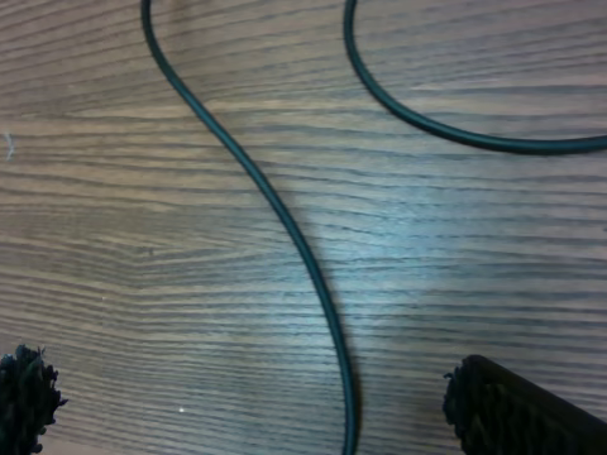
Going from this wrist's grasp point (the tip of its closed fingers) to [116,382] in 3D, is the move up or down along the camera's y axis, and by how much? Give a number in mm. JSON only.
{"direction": "down", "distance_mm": 36}

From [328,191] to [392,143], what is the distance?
0.033 metres

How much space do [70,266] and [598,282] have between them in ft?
0.728

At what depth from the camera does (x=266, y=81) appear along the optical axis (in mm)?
193

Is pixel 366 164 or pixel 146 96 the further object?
pixel 146 96

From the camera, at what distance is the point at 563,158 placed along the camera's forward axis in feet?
0.534

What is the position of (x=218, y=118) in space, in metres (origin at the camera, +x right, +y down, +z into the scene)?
(-0.041, -0.053, 0.194)

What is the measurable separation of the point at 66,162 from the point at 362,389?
0.183 m

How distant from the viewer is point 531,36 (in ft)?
0.573

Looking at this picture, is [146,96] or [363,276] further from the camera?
[146,96]

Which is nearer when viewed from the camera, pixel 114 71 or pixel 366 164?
pixel 366 164

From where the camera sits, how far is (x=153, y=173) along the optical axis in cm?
19.5

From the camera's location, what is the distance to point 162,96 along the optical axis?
203 mm

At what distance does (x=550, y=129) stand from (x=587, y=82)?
0.074 feet

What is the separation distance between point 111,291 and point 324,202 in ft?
0.354

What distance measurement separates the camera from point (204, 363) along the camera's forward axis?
17.1cm

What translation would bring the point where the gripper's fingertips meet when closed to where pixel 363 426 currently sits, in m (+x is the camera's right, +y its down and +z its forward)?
(0.032, 0.040, 0.062)

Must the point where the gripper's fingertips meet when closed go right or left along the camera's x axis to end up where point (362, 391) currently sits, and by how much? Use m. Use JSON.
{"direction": "right", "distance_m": 0.032}

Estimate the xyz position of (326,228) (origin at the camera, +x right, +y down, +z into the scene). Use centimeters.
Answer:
(0.9, 0.0, 17.4)

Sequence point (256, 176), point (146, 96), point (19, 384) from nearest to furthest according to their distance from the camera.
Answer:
point (19, 384), point (256, 176), point (146, 96)

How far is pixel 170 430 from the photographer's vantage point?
168 mm

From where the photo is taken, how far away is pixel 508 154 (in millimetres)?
167

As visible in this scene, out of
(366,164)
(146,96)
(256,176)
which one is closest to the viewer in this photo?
(256,176)

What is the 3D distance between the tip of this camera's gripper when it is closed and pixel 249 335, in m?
0.078

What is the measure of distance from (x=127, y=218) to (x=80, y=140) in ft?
0.182

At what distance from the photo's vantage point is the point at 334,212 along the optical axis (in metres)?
0.174

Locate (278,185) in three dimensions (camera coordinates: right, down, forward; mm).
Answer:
(-11, -19, 181)
